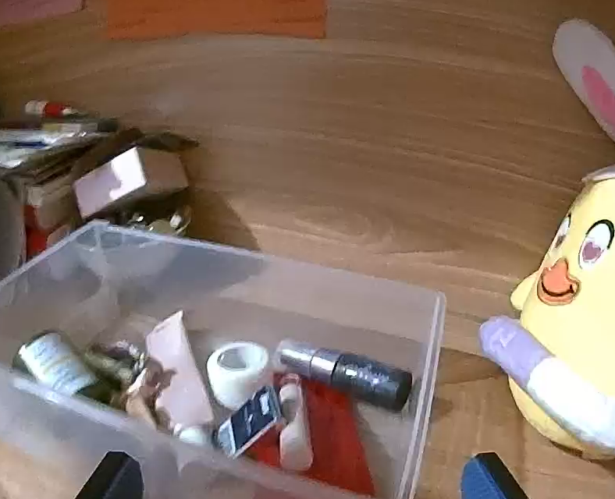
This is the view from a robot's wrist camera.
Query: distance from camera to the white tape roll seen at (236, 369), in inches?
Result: around 11.4 inches
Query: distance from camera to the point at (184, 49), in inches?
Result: around 15.2 inches
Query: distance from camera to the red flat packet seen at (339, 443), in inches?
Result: around 9.4 inches
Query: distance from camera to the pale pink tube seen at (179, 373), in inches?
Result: around 11.3 inches
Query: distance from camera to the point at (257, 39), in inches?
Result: around 14.4 inches
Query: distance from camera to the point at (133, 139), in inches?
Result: around 15.2 inches
